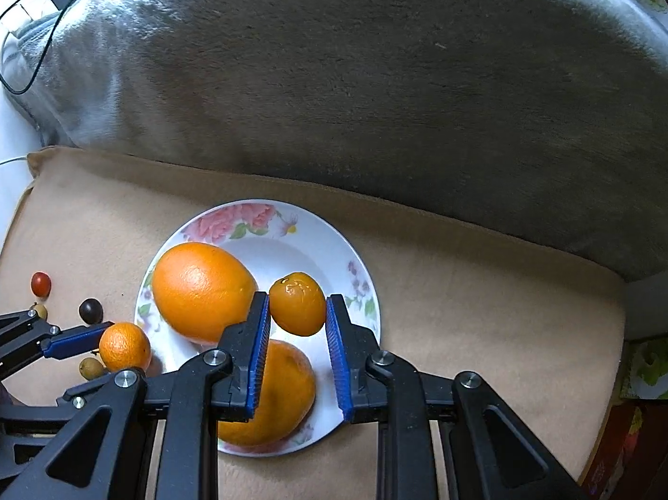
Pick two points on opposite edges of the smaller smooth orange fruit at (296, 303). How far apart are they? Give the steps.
Real size ≈ 2.7 cm
Edge pixels: (295, 272), (299, 336)
Size in the image = √((299 - 295)² + (336 - 272)²) = 64 px
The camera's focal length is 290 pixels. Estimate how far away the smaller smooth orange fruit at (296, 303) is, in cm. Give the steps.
Depth = focal length × real size / size in the image = 290 × 2.7 / 64 = 12.2 cm
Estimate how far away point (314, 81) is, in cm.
12.3
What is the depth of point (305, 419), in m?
0.151
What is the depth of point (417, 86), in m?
0.104
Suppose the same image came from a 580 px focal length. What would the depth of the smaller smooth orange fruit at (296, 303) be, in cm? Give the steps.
Depth = focal length × real size / size in the image = 580 × 2.7 / 64 = 24.5 cm
